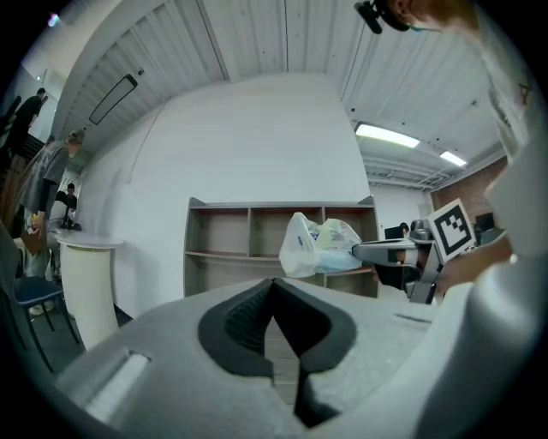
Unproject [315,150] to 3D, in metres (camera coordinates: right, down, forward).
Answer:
(0.249, -0.417, 0.723)

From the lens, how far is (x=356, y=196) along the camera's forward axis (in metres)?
0.654

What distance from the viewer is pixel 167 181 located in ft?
2.514

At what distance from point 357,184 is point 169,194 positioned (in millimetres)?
1218

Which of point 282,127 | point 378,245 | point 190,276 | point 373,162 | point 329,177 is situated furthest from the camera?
point 373,162

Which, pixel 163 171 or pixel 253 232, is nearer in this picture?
pixel 253 232

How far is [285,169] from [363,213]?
48.7 cm

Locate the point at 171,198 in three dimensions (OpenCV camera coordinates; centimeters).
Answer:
(-70.0, -13.4, 73.6)

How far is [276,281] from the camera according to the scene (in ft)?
0.332

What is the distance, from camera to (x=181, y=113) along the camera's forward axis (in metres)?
0.927

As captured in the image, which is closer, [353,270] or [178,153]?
[353,270]

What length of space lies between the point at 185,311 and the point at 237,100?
1389 millimetres

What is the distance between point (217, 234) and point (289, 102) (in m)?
1.118

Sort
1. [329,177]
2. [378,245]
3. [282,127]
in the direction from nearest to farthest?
[378,245], [329,177], [282,127]

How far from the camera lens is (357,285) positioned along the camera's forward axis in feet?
1.851

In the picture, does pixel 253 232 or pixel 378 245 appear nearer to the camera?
pixel 378 245

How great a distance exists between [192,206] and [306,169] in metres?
0.637

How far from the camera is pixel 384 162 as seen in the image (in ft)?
7.375

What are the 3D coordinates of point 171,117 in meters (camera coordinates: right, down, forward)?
(-1.095, -1.074, 0.936)

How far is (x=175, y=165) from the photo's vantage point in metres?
0.786

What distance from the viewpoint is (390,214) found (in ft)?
10.228

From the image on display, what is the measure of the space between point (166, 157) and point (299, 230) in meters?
1.223

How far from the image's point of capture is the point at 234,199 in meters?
0.699
